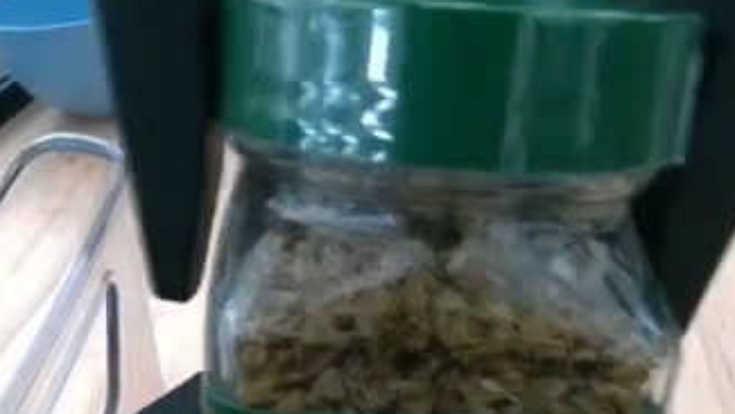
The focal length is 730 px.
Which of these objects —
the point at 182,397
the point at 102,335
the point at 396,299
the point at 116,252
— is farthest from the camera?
the point at 116,252

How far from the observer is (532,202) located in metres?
0.065

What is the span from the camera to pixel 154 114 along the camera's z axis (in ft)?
0.247

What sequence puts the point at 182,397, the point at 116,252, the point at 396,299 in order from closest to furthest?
the point at 396,299 → the point at 182,397 → the point at 116,252

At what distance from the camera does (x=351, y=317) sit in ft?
0.207

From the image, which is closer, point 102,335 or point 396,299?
point 396,299

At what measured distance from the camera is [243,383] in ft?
0.211

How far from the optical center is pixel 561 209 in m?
0.066

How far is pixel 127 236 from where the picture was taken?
0.333 meters

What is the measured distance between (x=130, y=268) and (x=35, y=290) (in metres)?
0.042

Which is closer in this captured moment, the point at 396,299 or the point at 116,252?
the point at 396,299

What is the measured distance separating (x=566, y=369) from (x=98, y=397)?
0.217 metres

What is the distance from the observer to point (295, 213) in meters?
0.067

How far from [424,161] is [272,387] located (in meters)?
0.024

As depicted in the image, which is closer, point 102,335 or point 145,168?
point 145,168

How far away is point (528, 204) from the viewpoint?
6.5 centimetres

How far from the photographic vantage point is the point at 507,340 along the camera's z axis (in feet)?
0.207

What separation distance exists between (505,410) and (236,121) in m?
0.036

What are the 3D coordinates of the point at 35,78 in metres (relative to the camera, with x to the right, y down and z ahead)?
(-0.193, -0.074, 0.418)

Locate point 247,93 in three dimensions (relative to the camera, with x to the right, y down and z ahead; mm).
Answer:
(-11, -10, 68)

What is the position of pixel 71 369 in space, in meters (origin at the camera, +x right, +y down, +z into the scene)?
(-0.109, 0.059, 0.256)

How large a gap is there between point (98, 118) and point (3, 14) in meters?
0.089
